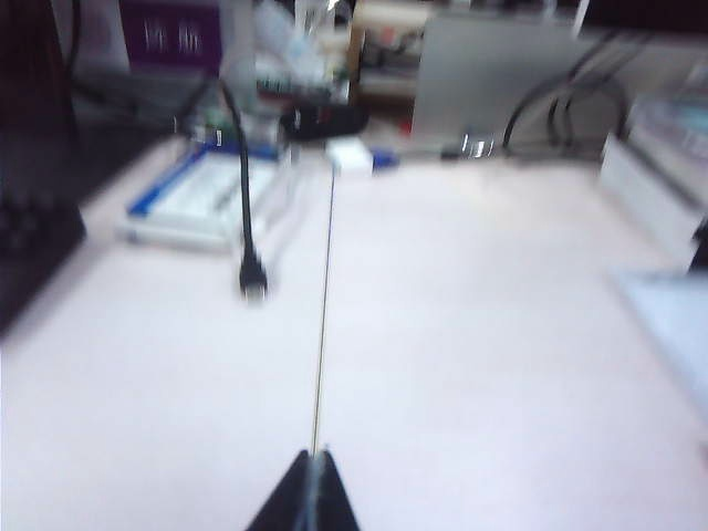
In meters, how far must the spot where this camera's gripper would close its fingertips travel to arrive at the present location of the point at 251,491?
0.180

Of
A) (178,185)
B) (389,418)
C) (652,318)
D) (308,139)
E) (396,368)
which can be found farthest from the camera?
(308,139)

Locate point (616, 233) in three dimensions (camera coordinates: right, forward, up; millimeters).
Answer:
(250, 499, 33)

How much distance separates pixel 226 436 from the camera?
0.277m

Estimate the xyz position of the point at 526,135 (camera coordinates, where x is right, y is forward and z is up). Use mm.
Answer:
(208, 643, 168)

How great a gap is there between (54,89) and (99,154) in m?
0.090

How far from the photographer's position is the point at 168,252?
416 millimetres

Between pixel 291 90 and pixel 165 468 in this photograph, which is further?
pixel 291 90

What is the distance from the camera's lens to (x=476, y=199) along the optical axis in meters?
0.539

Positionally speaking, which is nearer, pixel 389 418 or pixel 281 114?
pixel 389 418

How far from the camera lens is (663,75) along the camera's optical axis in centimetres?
56.8

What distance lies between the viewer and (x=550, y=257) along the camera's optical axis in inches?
17.87

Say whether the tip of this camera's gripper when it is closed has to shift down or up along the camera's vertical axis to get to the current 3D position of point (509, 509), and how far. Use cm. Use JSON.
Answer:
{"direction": "down", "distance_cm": 8.4}

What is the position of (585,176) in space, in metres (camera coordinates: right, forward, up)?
(0.269, 0.610, 0.109)

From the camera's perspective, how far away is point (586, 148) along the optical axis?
647 mm

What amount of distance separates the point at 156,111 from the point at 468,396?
1.684ft

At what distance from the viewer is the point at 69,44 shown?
1.818 ft

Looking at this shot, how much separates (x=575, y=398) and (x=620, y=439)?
3.4cm

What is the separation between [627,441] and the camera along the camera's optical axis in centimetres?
29.4

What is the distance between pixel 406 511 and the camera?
0.819 ft

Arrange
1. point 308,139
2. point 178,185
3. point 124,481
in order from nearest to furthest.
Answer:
point 124,481 < point 178,185 < point 308,139

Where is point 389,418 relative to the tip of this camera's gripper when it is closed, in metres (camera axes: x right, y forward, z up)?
(0.025, 0.200, -0.051)

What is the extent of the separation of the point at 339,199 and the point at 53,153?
303mm

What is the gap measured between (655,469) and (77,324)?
36.6cm

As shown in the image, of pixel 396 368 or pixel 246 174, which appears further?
pixel 246 174

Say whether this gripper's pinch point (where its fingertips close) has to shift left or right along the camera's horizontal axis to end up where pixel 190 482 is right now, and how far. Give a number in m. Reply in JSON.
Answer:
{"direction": "left", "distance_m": 0.077}

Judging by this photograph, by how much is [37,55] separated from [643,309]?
63.1cm
